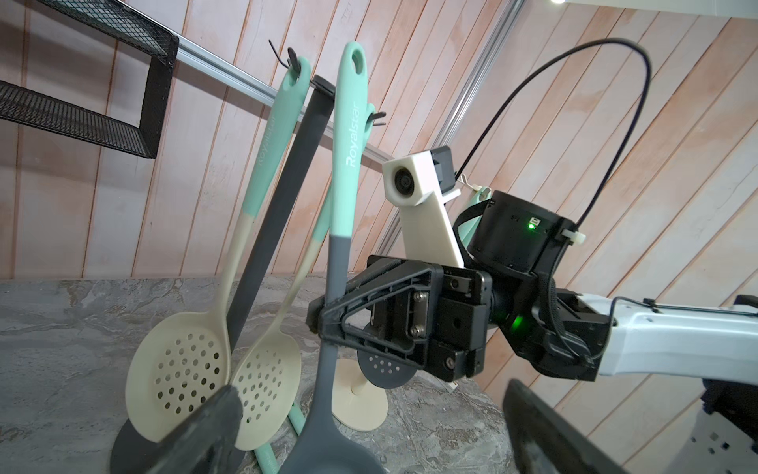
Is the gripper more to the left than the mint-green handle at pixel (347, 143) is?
nope
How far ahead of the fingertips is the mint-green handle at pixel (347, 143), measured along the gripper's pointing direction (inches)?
approximately 3.6in
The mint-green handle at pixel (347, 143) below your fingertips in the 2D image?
nope
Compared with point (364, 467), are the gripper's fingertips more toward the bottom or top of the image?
top
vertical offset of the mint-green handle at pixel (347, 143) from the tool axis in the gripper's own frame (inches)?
up by 2.7in
